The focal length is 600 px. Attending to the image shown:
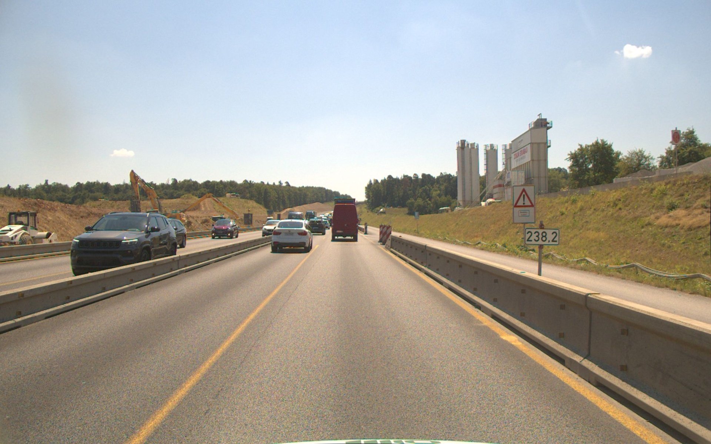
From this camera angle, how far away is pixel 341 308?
10268mm

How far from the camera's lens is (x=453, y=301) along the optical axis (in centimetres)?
1141

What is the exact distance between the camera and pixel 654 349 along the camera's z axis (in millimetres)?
4939

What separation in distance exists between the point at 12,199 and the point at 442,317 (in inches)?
3280

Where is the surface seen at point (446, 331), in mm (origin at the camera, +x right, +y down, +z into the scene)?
(1187, 1494, 8306)

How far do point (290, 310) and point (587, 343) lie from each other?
5.29 metres

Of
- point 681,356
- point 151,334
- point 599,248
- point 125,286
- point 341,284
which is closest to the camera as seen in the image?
point 681,356

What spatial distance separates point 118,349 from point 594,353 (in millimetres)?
5314

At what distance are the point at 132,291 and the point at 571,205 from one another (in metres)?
33.3

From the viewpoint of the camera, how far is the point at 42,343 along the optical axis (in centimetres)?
725

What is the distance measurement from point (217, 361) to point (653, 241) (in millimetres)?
22721

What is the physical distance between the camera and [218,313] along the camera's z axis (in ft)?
31.9

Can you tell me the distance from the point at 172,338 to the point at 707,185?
26805 millimetres

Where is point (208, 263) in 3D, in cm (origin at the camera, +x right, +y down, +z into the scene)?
(-506, 142, 1976)

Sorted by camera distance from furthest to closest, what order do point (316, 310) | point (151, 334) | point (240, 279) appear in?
point (240, 279) > point (316, 310) > point (151, 334)

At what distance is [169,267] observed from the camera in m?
15.6

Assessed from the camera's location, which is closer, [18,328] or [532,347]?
[532,347]

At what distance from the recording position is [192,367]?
6249mm

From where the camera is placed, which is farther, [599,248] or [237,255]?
[599,248]

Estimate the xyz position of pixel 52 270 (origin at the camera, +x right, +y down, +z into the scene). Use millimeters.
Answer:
(-9208, 1480, 17819)

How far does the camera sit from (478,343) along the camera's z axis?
24.6 feet

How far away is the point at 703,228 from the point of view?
2298cm
